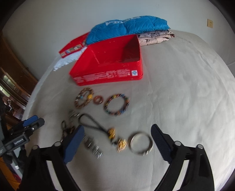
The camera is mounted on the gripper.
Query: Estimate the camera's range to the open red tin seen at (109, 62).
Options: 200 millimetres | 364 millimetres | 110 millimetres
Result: 364 millimetres
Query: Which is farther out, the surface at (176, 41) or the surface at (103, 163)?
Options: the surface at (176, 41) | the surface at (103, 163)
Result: the surface at (176, 41)
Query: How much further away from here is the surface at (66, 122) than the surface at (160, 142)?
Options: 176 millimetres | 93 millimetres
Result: 176 millimetres
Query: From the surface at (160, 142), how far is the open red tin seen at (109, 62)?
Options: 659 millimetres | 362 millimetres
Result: 362 millimetres
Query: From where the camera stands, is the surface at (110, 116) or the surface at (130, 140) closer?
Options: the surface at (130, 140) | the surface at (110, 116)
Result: the surface at (130, 140)
